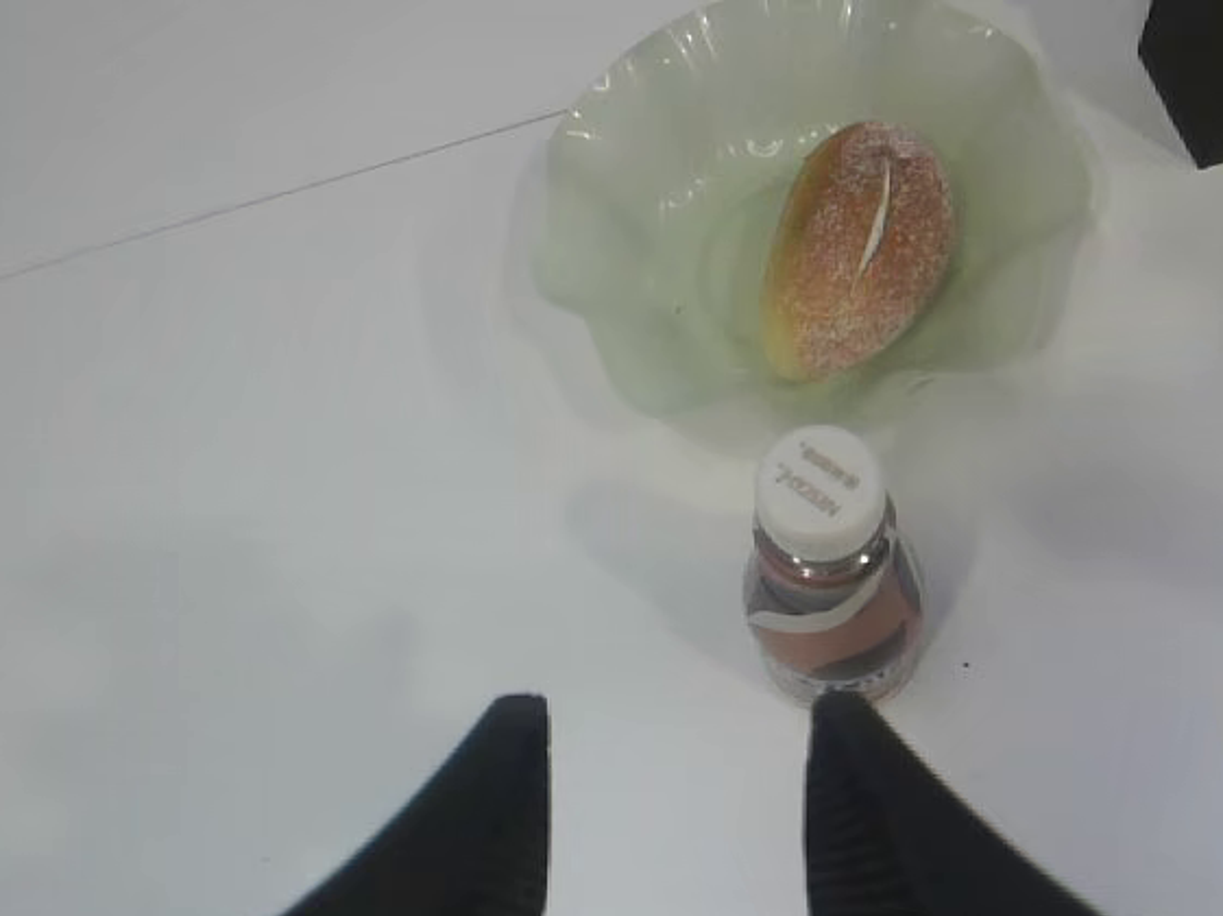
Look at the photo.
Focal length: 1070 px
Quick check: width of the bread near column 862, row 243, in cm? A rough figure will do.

around 7 cm

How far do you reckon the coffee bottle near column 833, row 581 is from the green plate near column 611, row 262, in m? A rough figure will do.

around 0.23 m

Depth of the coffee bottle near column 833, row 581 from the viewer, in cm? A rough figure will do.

around 28 cm

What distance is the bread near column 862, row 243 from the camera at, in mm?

around 403 mm

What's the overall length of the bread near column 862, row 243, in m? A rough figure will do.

around 0.10 m

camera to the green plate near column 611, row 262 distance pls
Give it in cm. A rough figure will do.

around 46 cm

